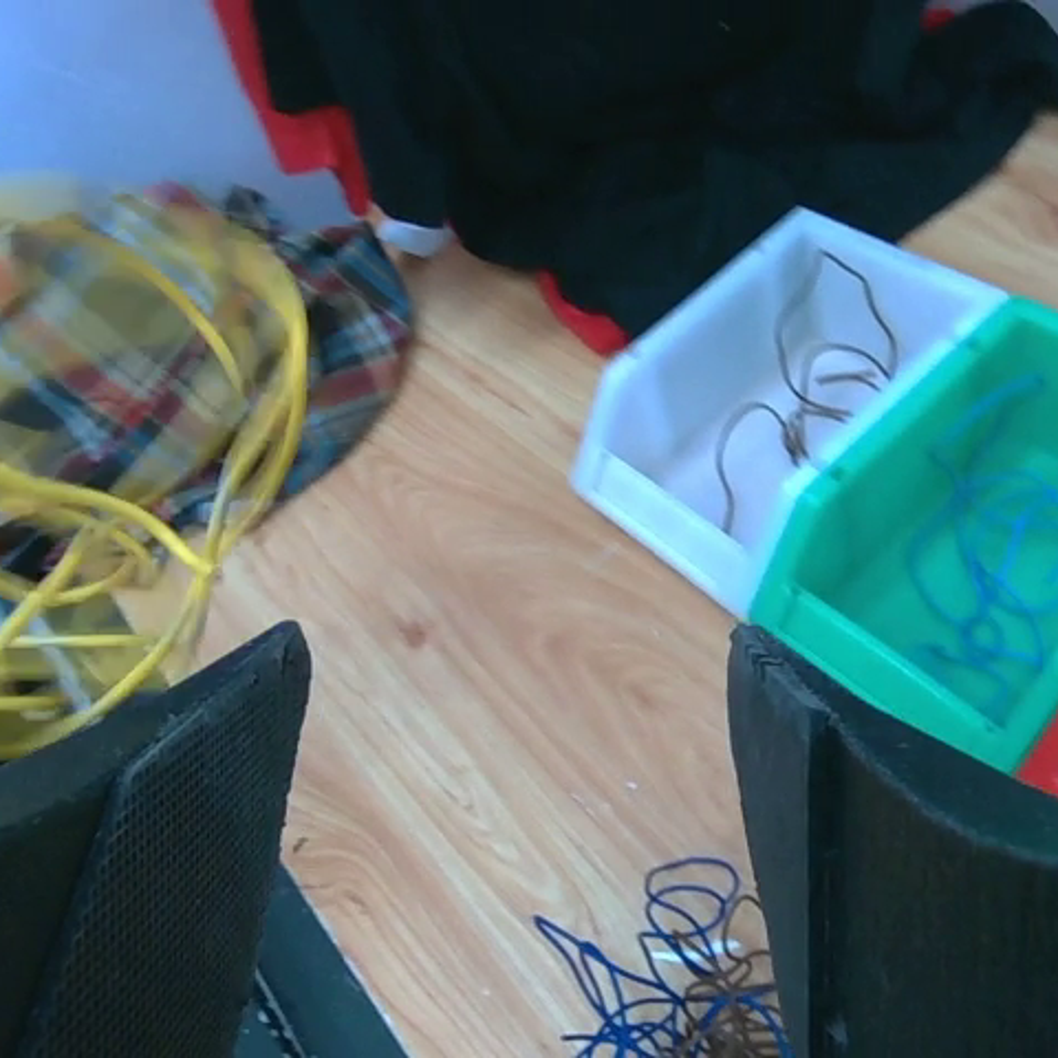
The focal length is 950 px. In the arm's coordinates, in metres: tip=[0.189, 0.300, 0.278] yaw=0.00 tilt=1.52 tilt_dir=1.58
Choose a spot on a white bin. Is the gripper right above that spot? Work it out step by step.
White bin: pixel (699, 364)
Where the gripper would land: (718, 998)
Gap right in the image ≈ 0.025 m
Gap up in the image ≈ 0.283 m
Image right, in the arm's axes = (cos(yaw), sin(yaw)) = (cos(0.00), sin(0.00)) = (1.000, 0.000)
Image up, in the arm's axes = (-sin(yaw), cos(yaw)) = (0.000, 1.000)
Move = gap right × image right + gap up × image up = 0.025 × (1.000, 0.000) + 0.283 × (0.000, 1.000) = (0.025, 0.283) m
Goal = tip + move = (0.189, 0.300) + (0.025, 0.283) = (0.214, 0.583) m
Distance to move = √(0.025² + 0.283²) = 0.284 m
Lined up (within 0.02 m)? 0.284 ≥ 0.02, so no
